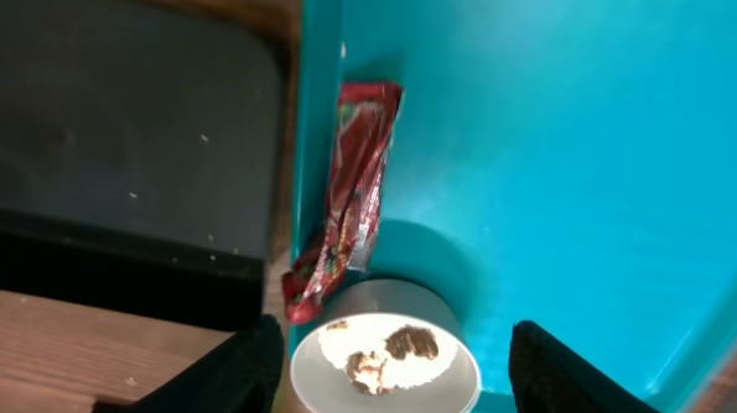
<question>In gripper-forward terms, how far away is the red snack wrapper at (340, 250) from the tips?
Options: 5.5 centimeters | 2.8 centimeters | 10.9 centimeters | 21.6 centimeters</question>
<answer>10.9 centimeters</answer>
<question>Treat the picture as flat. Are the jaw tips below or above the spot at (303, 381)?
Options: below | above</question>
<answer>above</answer>
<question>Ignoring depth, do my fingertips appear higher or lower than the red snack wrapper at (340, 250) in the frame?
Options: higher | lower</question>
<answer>lower</answer>
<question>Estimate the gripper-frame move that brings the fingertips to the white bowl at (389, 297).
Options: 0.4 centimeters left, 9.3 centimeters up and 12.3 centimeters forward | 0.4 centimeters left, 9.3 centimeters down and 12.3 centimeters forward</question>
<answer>0.4 centimeters left, 9.3 centimeters down and 12.3 centimeters forward</answer>
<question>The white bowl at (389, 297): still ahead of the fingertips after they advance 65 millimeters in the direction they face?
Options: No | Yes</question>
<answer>Yes</answer>
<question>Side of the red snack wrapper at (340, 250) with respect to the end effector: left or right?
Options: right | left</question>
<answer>left</answer>
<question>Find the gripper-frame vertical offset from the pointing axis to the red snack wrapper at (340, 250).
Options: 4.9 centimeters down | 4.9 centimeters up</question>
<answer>4.9 centimeters down</answer>
